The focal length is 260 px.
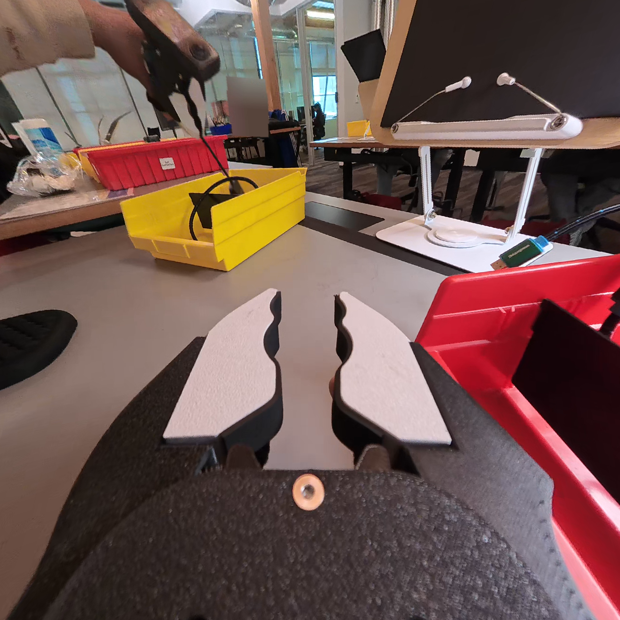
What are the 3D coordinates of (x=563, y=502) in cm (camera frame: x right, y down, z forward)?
(14.4, 10.9, 14.7)

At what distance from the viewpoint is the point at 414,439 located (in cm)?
6.3

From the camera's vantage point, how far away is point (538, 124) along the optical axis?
256mm

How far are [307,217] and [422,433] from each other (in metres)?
0.596

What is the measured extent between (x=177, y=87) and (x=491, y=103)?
447mm

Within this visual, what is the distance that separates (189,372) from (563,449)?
0.754ft

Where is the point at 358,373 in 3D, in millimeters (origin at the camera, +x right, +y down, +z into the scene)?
(15, 20, 80)

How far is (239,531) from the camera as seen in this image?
0.145 feet

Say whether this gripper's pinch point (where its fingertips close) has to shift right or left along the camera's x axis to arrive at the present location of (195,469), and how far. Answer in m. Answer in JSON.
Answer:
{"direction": "left", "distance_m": 0.024}

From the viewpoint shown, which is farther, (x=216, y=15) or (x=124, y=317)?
(x=216, y=15)

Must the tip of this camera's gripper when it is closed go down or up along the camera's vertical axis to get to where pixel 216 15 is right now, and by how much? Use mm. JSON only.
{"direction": "up", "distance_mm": 5273}

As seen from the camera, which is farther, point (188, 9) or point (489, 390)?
point (188, 9)

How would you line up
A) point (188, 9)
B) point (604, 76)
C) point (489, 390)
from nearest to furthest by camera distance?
1. point (489, 390)
2. point (604, 76)
3. point (188, 9)

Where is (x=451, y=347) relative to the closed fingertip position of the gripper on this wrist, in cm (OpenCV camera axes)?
(9.7, 3.4, 3.3)

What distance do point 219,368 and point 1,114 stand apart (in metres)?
7.065

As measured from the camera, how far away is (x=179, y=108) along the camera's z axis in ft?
1.412

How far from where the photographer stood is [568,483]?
0.501 feet

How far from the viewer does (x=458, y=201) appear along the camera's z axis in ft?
9.490

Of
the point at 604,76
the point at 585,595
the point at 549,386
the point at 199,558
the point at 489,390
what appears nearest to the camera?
the point at 199,558

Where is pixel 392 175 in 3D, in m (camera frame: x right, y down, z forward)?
(0.709, -1.156, 2.236)

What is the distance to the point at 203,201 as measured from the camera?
0.529 m

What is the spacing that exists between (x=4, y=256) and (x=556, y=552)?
92.1 centimetres

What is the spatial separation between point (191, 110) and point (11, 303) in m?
0.427

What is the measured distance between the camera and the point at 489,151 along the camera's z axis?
1.310 m

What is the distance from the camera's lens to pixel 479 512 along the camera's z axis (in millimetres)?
50

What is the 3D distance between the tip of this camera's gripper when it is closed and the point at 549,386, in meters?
0.168

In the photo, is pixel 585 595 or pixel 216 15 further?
pixel 216 15
